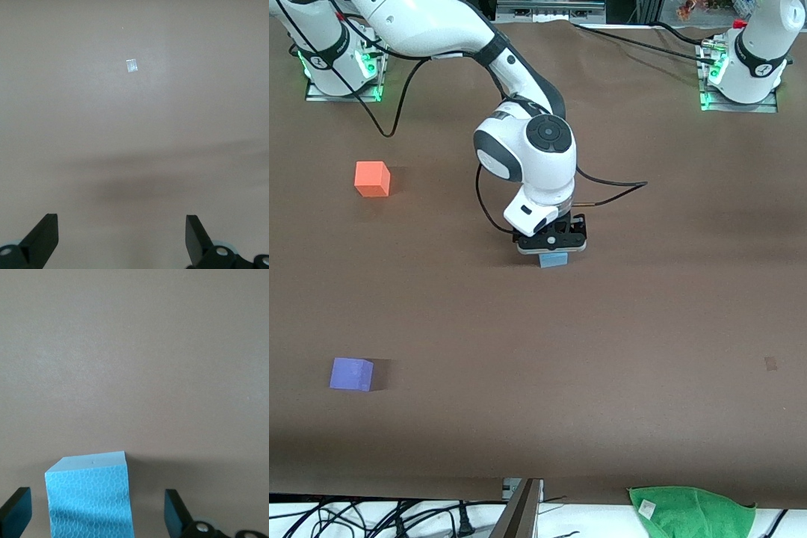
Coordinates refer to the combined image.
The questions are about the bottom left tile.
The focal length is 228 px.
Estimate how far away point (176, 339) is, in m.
0.219
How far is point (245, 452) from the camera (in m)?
0.218
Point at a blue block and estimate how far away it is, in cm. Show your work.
Pixel: (91, 501)
Endpoints: (49, 508), (130, 499)
Apparent size = √((130 − 49)² + (508 − 499)²) = 81 px
Actual size ≈ 5.4 cm
Depth = focal length × actual size ÷ apparent size = 228 × 5.4 ÷ 81 = 15.2 cm
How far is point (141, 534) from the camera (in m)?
0.214
